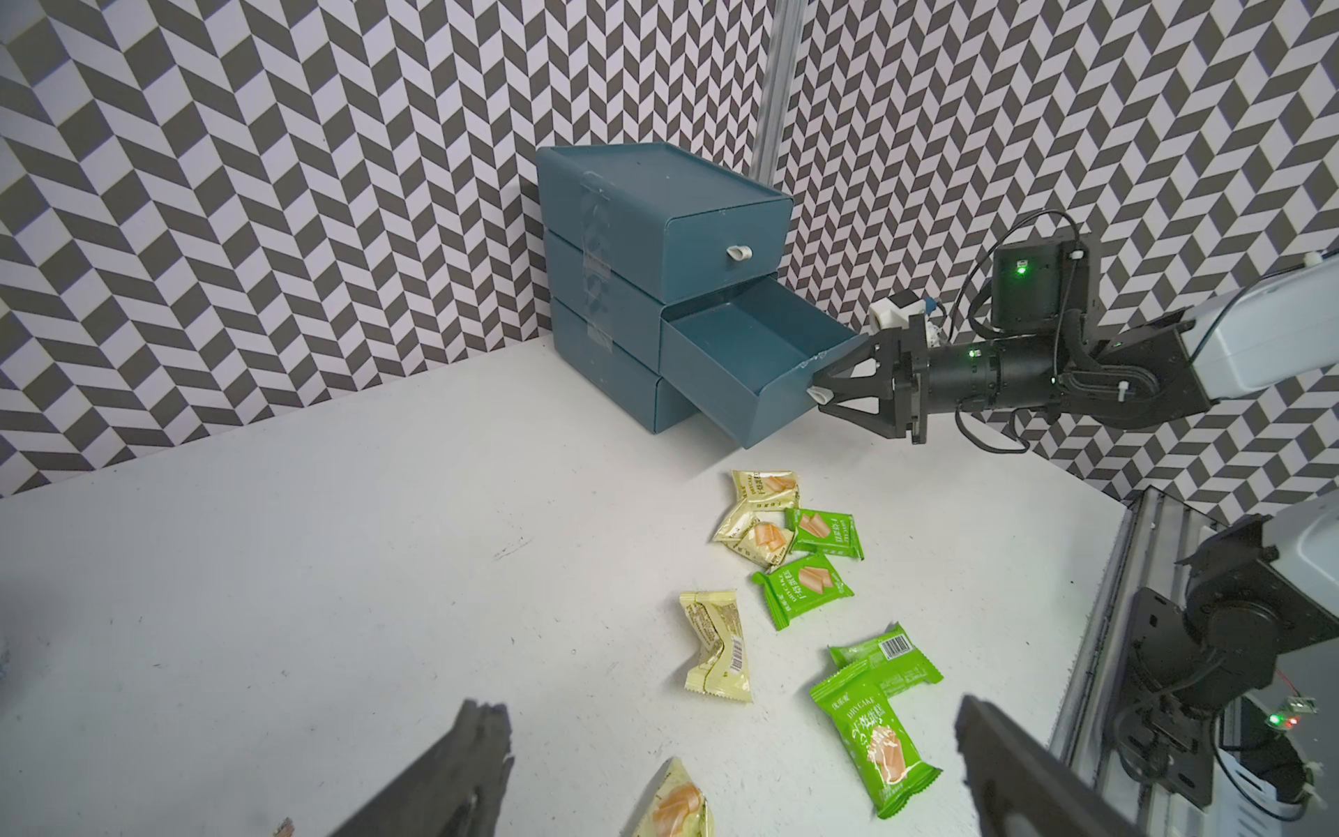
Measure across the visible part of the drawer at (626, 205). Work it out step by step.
Real size ≈ 27.7 cm
Edge pixels: (536, 167), (775, 270)
Size in the image = √((775 - 536)² + (270 - 167)²) = 260 px
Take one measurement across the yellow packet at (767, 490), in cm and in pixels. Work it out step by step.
Real size ≈ 6.5 cm
Edge pixels: (736, 490), (798, 490)
Size in the image = 798 - 736 = 62 px
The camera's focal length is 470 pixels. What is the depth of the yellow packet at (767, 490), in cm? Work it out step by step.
Distance from the camera = focal length × real size / size in the image = 470 × 6.5 / 62 = 49.3 cm
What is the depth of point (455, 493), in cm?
45.2
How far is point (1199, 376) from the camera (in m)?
0.305
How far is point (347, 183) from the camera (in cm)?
44.1
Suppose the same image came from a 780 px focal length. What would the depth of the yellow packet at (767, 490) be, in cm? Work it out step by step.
Distance from the camera = focal length × real size / size in the image = 780 × 6.5 / 62 = 81.8 cm
